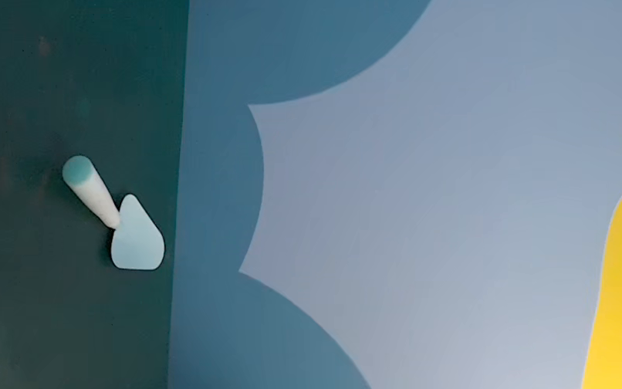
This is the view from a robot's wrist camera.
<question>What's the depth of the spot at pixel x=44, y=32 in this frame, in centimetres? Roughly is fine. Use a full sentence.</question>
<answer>From the lens, the spot at pixel x=44, y=32 is about 37 centimetres away.</answer>
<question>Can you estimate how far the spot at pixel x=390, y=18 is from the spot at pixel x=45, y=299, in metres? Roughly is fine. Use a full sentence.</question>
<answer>The spot at pixel x=45, y=299 and the spot at pixel x=390, y=18 are 0.52 metres apart.</answer>
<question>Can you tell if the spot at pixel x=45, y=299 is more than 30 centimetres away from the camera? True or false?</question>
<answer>true</answer>
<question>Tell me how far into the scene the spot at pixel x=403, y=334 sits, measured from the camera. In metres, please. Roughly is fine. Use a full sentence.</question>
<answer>The estimated depth of the spot at pixel x=403, y=334 from the camera is 0.69 metres.</answer>
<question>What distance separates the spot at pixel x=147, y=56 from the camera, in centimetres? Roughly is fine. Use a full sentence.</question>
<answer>In camera coordinates, the spot at pixel x=147, y=56 has a depth of 55 centimetres.</answer>
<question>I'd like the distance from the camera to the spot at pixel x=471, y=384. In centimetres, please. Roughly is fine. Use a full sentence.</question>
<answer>The spot at pixel x=471, y=384 lies at roughly 69 centimetres from the camera.</answer>
